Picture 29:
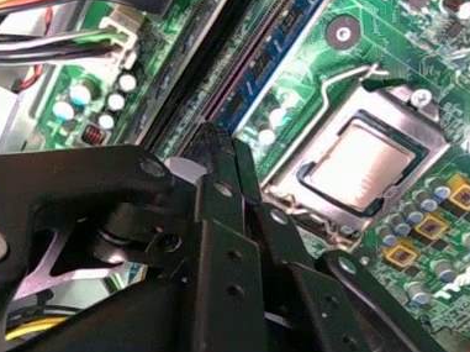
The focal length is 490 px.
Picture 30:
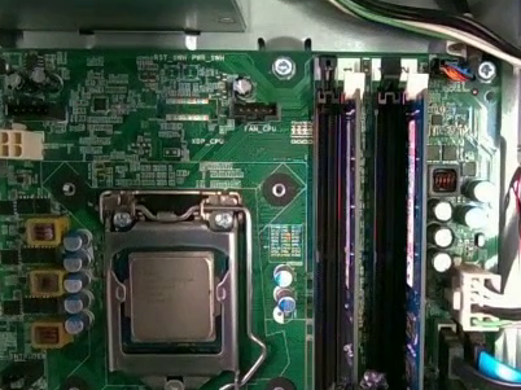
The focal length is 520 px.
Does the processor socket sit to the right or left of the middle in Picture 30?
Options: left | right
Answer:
left
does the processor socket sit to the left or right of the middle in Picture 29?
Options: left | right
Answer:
right
